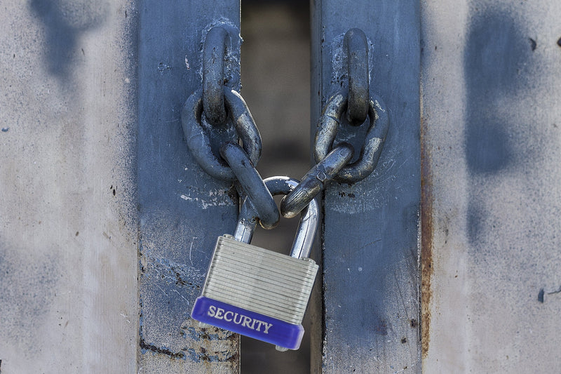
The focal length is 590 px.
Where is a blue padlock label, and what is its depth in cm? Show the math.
Location: (247, 323)
Edge pixels: (193, 307), (301, 339)
Apparent size = sqrt((301 - 193)^2 + (339 - 307)^2) = 113 px
True size: about 4.6 cm
Depth = focal length * true size / apparent size = 590 * 4.6 / 113 = 24.0 cm
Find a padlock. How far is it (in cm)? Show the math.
Location: (261, 279)
Edge pixels: (241, 334), (294, 179)
Apparent size = sqrt((294 - 241)^2 + (334 - 179)^2) = 164 px
True size: about 6.8 cm
Depth = focal length * true size / apparent size = 590 * 6.8 / 164 = 24.5 cm
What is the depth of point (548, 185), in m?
0.302
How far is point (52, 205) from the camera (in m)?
0.303
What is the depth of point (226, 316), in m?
0.243
